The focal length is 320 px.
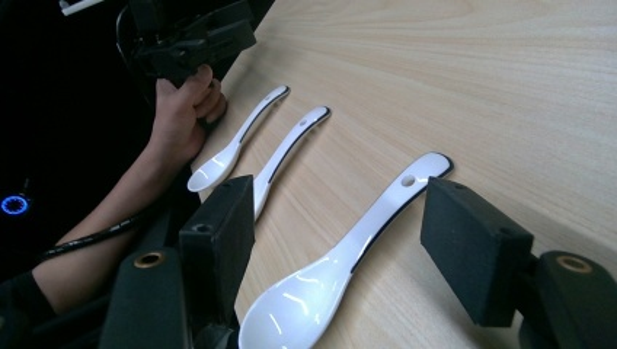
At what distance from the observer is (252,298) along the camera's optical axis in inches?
8.02

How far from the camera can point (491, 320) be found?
71 mm

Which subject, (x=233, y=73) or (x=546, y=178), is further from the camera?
(x=233, y=73)

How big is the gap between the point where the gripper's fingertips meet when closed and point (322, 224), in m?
0.079

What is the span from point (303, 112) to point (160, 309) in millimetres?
220

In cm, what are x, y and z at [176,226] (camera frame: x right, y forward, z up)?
(-15.6, 37.6, -6.2)

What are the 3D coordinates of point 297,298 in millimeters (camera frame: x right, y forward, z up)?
(-5, 158, -62)

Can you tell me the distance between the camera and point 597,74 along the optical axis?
0.119 metres

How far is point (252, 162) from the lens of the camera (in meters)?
0.284

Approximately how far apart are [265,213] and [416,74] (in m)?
0.139

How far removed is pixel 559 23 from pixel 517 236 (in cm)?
12.7

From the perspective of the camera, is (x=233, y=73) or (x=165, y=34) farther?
(x=233, y=73)

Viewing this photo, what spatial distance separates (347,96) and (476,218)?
0.548 ft

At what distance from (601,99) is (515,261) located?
92 millimetres

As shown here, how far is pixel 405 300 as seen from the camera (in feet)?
0.437

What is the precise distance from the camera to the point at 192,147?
385 millimetres

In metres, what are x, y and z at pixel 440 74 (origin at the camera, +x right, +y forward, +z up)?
(0.073, 0.174, 0.055)

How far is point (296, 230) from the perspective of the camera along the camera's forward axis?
0.202 metres

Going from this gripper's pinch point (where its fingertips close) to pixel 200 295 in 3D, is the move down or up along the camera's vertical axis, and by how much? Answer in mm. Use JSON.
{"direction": "down", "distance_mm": 21}

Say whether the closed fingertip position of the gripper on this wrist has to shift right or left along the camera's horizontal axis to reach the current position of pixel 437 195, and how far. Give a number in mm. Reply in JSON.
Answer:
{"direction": "right", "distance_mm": 29}

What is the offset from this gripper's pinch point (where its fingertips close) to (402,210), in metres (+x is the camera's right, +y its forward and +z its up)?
(0.034, 0.032, -0.010)

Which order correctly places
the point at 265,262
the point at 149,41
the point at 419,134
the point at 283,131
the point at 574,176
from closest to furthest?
the point at 574,176, the point at 419,134, the point at 265,262, the point at 283,131, the point at 149,41

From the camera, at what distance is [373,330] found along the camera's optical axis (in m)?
0.137

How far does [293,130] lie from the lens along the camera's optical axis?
0.776 ft

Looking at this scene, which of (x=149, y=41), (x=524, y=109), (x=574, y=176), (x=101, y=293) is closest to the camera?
(x=574, y=176)

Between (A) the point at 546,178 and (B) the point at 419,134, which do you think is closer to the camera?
(A) the point at 546,178

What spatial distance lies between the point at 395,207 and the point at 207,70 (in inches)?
9.56
